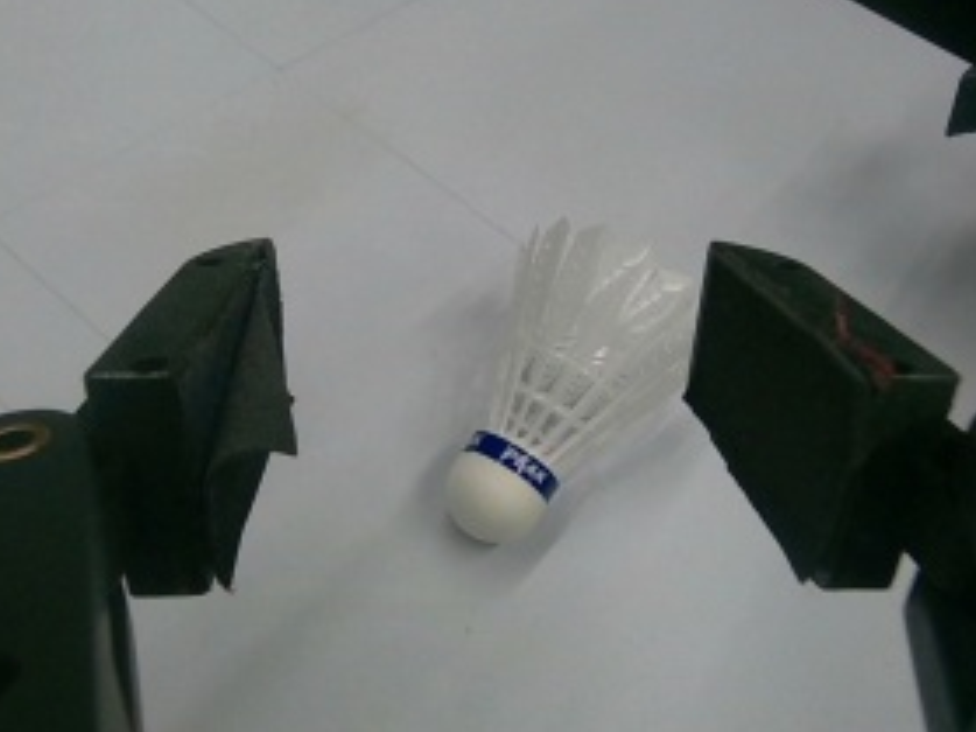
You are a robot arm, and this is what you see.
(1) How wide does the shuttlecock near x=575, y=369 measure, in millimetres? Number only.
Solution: 43
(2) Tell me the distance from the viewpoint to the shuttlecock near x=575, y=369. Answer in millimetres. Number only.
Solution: 189
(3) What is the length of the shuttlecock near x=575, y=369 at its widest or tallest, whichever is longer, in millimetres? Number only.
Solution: 75
